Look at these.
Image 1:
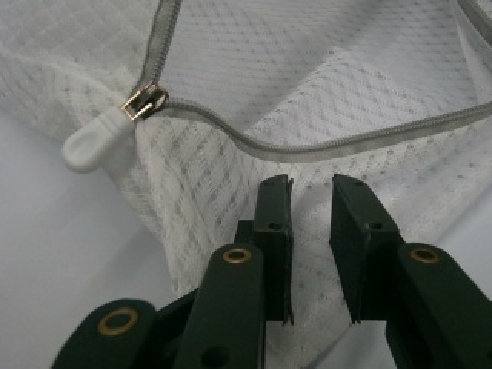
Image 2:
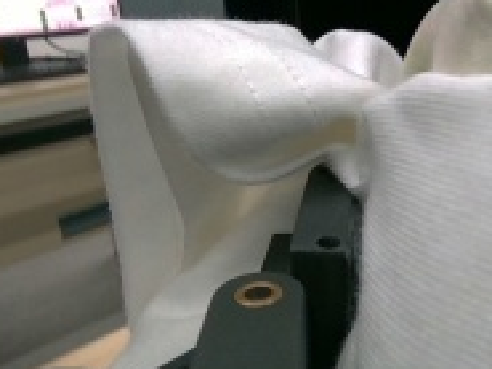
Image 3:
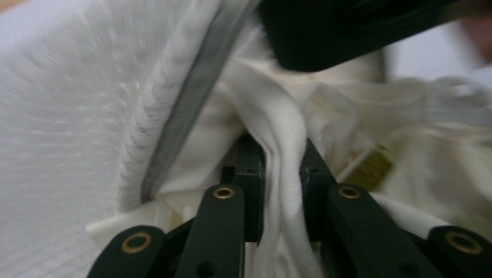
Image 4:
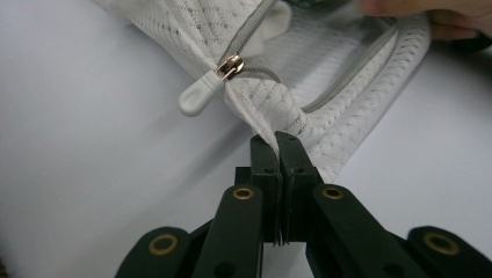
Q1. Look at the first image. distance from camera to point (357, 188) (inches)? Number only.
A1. 3.5

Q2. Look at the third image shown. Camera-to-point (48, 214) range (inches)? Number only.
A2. 6.2

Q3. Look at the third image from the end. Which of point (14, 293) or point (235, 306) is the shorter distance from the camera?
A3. point (235, 306)

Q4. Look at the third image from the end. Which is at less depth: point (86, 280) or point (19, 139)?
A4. point (19, 139)

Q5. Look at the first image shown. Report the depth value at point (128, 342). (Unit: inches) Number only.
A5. 2.0

